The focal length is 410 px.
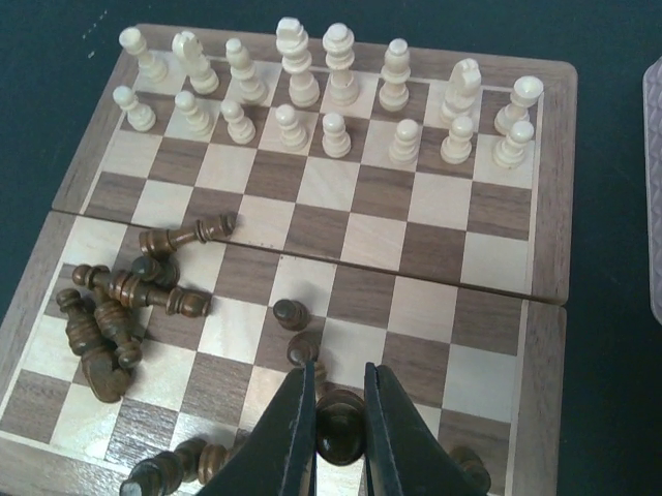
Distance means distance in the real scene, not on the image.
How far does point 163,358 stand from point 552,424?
0.614 feet

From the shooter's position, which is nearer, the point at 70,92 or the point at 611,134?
the point at 611,134

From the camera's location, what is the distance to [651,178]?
0.749ft

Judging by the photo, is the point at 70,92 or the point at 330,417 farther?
the point at 70,92

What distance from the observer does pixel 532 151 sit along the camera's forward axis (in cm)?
21.9

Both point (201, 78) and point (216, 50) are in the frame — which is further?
point (216, 50)

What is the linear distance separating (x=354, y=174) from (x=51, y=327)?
185 millimetres

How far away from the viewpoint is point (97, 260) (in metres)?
0.23

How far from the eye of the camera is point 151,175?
9.40 inches

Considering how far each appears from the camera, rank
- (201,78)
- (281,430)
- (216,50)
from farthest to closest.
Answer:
(216,50) → (201,78) → (281,430)

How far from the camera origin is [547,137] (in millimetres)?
220

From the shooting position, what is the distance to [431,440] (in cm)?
6.0

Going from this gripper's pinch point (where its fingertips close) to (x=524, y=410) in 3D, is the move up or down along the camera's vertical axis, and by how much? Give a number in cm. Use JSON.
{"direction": "down", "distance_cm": 4.0}

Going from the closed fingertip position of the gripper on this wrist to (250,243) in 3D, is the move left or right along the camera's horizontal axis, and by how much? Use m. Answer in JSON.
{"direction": "left", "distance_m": 0.044}

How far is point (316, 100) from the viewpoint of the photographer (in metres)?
0.24

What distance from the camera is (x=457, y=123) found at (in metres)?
0.20

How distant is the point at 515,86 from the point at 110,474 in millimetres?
273

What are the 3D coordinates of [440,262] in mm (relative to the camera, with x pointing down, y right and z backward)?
(7, 57, -205)

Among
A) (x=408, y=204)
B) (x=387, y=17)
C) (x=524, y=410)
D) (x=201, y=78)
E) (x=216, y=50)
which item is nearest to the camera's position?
(x=524, y=410)

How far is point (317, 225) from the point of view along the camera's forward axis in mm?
218

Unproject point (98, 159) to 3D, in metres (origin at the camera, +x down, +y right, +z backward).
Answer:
(-0.055, -0.140, -0.246)

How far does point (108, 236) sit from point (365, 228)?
0.15 m

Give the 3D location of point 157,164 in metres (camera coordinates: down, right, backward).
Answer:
(-0.050, -0.101, -0.241)

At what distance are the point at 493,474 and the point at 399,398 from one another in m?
0.14

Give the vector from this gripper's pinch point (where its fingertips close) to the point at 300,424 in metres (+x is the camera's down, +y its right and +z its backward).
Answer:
(-0.005, -0.007, 0.030)

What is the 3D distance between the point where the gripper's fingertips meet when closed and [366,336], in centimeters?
10.4

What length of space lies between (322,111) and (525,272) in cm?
14.4
